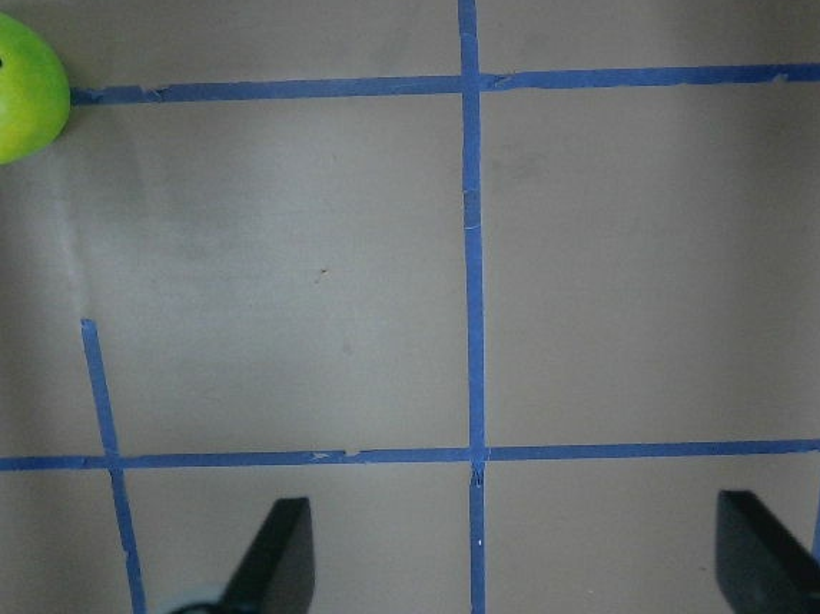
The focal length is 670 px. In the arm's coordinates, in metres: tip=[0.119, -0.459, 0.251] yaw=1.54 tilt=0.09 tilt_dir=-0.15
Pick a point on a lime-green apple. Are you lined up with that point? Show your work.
Lime-green apple: at (33, 78)
Where the gripper would land: (485, 280)
Gap right in the picture ≈ -0.226 m
Gap up in the picture ≈ 0.122 m
Picture right, in the arm's axes = (cos(yaw), sin(yaw)) = (cos(1.54), sin(1.54)) = (0.031, 1.000)
Picture up, in the arm's axes = (-sin(yaw), cos(yaw)) = (-1.000, 0.031)
Move = gap right × picture right + gap up × picture up = -0.226 × (0.031, 1.000) + 0.122 × (-1.000, 0.031) = (-0.129, -0.222) m
Target = tip + move = (0.119, -0.459) + (-0.129, -0.222) = (-0.010, -0.681) m
Length of the move = √((-0.129)² + (-0.222)²) = 0.257 m
Lined up (within 0.02 m)? 0.257 ≥ 0.02, so no
